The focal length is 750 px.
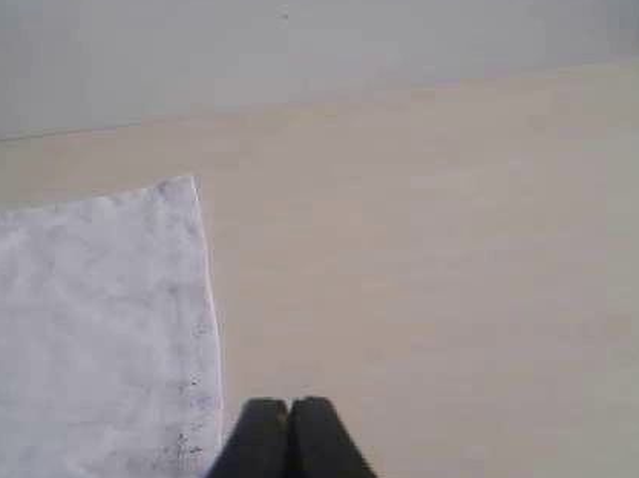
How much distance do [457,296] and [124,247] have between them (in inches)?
8.29

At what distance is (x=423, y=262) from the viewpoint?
0.447 m

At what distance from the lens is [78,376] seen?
1.249 ft

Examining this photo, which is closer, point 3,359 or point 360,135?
point 3,359

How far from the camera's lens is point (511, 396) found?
0.356m

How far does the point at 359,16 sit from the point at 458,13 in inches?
3.29

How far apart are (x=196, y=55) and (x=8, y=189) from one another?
0.601ft

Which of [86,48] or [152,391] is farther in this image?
[86,48]

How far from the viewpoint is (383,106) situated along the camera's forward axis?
0.634 metres

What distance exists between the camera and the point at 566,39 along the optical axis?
2.182 feet

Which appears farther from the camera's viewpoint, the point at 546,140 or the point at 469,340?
the point at 546,140

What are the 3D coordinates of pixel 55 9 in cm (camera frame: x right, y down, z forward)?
(-20.1, -17.5, 57.4)

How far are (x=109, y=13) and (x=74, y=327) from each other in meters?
0.282

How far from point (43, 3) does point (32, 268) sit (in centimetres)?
22.5

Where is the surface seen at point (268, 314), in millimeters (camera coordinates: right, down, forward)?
(-28, 42, 414)

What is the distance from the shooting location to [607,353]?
377 millimetres

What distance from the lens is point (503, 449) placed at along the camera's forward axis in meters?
0.330

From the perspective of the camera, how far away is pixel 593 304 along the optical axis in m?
0.408

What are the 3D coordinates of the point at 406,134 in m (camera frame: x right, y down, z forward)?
(0.067, -0.081, 0.589)

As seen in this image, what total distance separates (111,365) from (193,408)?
2.25 inches

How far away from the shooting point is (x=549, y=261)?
1.449 feet
